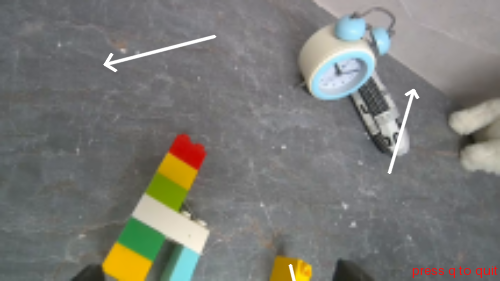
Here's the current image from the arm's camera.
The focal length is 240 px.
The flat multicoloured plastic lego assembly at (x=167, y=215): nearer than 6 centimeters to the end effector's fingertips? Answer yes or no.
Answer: No
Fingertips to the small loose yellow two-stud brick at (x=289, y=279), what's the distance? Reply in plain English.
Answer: The separation between the fingertips and the small loose yellow two-stud brick at (x=289, y=279) measures 15.8 centimeters.
